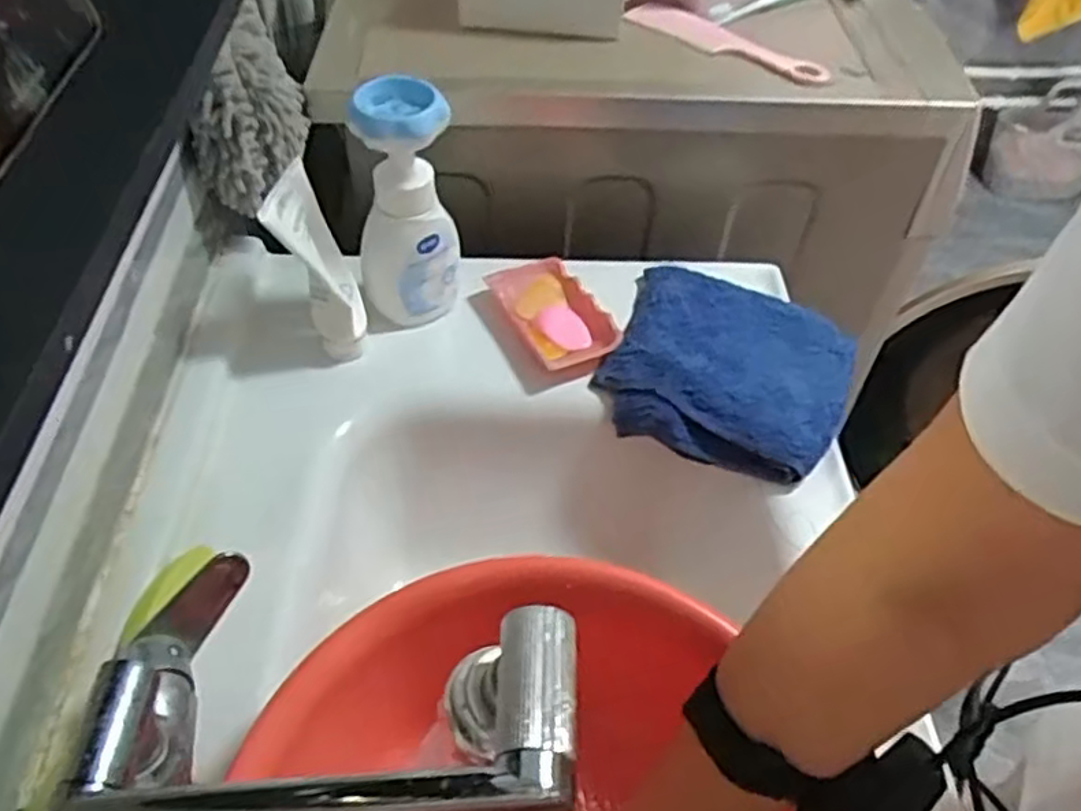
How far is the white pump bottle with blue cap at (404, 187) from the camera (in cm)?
64.9
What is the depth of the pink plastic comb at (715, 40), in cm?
79.4
